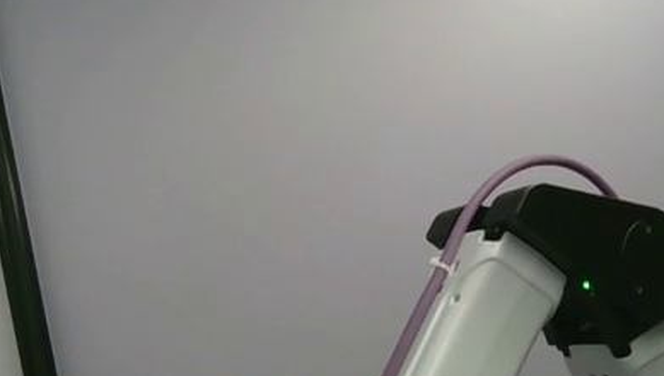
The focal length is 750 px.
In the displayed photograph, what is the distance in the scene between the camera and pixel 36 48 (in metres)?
1.033

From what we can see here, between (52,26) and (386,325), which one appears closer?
(386,325)

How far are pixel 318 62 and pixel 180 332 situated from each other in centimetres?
37.1

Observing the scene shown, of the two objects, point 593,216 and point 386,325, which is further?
point 386,325

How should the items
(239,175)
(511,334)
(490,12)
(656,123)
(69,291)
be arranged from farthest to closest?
(69,291) > (239,175) > (490,12) > (656,123) > (511,334)

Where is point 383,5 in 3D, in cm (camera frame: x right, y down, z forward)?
(6.1, -20.9, 86.3)

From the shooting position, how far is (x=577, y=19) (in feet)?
2.575

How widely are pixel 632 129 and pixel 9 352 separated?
79.9cm

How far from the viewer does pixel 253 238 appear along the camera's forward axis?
0.904 meters

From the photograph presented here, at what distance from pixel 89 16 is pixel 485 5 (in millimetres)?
518

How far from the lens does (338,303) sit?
0.862m

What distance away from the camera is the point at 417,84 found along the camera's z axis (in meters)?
0.844

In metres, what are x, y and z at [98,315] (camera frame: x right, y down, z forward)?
(-0.297, 0.163, 0.974)

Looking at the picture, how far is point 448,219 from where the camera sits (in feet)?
1.398

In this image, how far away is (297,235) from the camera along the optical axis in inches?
34.80

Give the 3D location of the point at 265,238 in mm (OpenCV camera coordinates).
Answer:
(-78, 61, 899)

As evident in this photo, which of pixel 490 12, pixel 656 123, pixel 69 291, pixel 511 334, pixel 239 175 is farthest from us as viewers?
pixel 69 291

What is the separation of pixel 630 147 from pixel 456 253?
448mm

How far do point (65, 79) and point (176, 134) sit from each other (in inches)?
7.23

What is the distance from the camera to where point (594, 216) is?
37.5 cm

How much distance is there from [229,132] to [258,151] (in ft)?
0.150

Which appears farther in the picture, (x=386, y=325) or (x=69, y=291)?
(x=69, y=291)

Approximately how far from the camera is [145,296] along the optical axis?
95.1 centimetres
